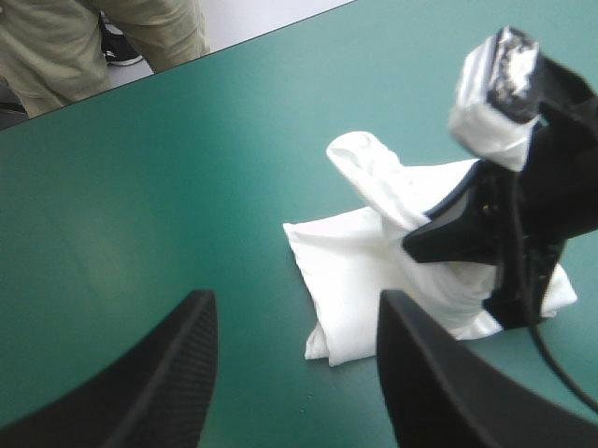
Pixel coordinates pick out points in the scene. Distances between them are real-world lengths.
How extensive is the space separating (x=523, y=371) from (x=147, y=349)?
397 mm

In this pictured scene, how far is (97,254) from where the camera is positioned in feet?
1.61

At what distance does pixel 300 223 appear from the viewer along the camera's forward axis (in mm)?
475

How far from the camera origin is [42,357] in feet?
1.47

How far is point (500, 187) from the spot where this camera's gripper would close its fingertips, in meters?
0.18

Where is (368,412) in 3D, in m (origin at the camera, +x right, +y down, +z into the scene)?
(0.062, 0.179, 0.395)

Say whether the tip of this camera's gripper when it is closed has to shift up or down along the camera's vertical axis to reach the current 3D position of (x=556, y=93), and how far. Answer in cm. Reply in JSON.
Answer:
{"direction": "up", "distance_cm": 8.6}

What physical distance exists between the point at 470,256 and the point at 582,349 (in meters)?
0.19

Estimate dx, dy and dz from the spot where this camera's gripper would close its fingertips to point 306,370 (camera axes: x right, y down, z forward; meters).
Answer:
(0.008, 0.120, 0.295)

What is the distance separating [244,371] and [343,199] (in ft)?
0.63

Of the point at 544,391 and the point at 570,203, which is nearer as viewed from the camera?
the point at 570,203

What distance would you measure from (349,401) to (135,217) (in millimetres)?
288

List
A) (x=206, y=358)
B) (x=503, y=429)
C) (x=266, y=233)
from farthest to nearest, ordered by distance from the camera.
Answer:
(x=266, y=233), (x=206, y=358), (x=503, y=429)

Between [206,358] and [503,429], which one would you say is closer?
[503,429]

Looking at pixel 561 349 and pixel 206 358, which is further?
pixel 561 349

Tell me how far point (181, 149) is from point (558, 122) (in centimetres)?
39.8

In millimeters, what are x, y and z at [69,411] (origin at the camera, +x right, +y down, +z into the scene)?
(-32, 30, 67)

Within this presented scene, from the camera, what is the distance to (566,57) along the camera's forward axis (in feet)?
1.69

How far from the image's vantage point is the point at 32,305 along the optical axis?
47.3 centimetres

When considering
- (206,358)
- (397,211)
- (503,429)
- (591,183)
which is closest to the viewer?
(503,429)

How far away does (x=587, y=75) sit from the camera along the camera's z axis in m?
0.50

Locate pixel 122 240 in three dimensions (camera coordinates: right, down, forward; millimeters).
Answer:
(-183, 42, 493)

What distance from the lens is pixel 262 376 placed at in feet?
1.37

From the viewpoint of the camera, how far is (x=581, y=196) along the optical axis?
24.1 cm

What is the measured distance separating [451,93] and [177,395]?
1.628ft

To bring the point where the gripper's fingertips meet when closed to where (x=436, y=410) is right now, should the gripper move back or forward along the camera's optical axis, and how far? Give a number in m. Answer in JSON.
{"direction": "back", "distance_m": 0.044}

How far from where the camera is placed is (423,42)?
1.810ft
